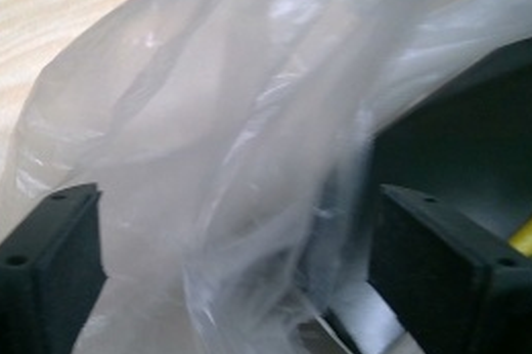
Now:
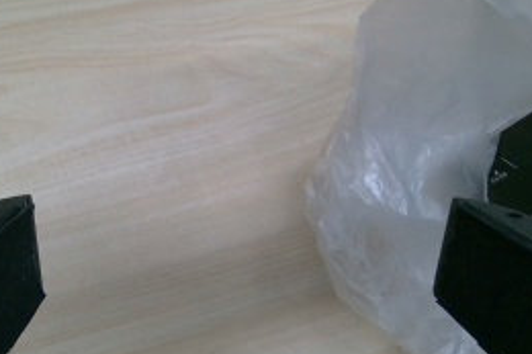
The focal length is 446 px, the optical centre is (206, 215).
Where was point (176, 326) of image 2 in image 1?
out of view
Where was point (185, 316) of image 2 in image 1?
out of view
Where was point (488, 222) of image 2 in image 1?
on the gripper
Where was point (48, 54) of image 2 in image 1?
out of view
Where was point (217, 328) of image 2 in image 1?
out of view
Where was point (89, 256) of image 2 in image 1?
out of view
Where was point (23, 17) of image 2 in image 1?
out of view
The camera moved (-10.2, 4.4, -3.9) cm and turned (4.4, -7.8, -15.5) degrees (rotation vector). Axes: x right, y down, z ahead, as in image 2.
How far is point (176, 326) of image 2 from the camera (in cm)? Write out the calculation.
Same point in image 1: out of view, so can't triangulate
Depth by eye ≈ 17.4 cm
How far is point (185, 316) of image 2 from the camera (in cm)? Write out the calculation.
Same point in image 1: out of view, so can't triangulate
Depth by eye ≈ 17.6 cm
